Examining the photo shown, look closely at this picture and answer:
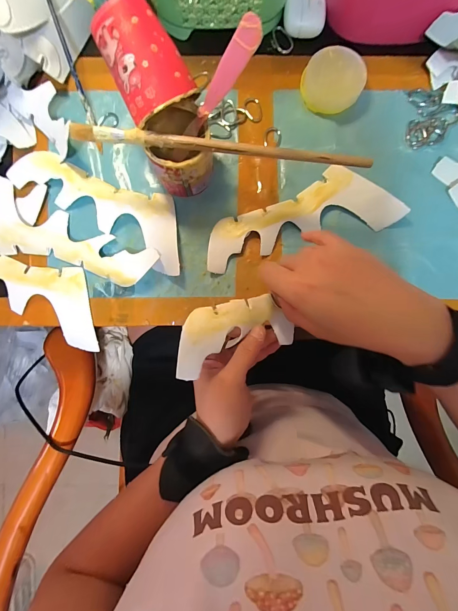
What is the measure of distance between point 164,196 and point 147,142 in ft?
0.24

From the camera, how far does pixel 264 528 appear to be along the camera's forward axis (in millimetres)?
189

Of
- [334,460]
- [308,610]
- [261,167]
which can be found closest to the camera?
[308,610]

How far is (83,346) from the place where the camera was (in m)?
0.33

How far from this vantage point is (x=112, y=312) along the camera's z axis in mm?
322

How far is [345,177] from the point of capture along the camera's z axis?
0.32m

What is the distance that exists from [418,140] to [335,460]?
0.36 m

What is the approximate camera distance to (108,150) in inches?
12.79

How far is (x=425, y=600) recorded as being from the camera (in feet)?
0.52

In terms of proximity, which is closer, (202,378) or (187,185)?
(202,378)

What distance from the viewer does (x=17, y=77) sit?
289 mm

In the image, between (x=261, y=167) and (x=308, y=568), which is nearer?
(x=308, y=568)

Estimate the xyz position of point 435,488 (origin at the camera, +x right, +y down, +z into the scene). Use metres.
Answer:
(0.152, 0.135, 0.207)

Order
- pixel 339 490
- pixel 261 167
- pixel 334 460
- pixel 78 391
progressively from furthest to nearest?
pixel 78 391 > pixel 261 167 > pixel 334 460 > pixel 339 490

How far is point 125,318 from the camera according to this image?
32.3 centimetres

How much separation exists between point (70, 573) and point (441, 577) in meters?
0.29

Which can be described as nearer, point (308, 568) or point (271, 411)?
point (308, 568)

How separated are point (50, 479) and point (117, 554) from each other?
0.17m

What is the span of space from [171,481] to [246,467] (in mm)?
78

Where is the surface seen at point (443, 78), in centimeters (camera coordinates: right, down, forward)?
(24.7, -26.2, 32.4)

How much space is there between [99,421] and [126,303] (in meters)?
0.73

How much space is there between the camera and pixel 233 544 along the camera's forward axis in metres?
0.18

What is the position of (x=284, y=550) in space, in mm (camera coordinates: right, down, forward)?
(36, 158, 181)
